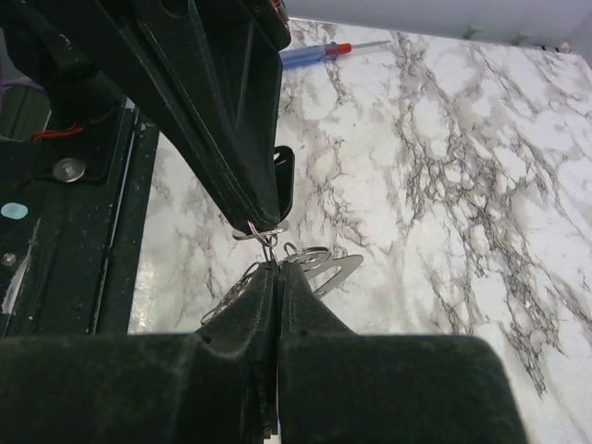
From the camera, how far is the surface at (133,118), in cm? 42.4cm.
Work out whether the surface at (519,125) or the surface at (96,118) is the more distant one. The surface at (519,125).
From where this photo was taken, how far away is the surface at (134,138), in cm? 41.3cm.
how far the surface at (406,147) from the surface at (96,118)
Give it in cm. 36.8cm.
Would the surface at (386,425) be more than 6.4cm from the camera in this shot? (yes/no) No.
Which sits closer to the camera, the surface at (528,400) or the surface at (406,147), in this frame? The surface at (528,400).
